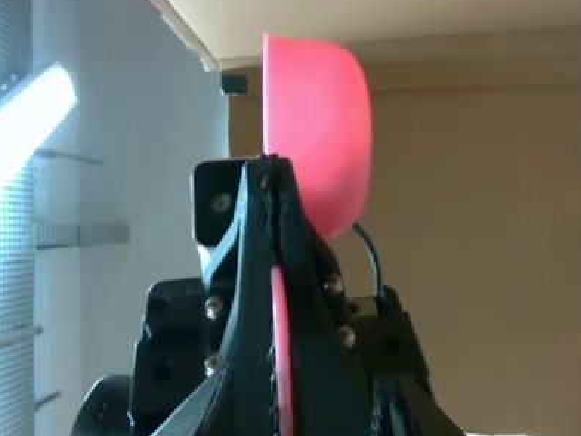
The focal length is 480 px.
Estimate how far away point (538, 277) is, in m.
0.913
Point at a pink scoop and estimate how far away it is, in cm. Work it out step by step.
Position in the image: (318, 118)
Edges: (263, 136), (370, 136)
Apparent size = 370 - 263 = 107 px
Real size: about 3.3 cm
Distance = focal length * real size / apparent size = 480 * 3.3 / 107 = 14.8 cm
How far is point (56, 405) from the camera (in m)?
2.517
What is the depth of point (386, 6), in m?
0.848
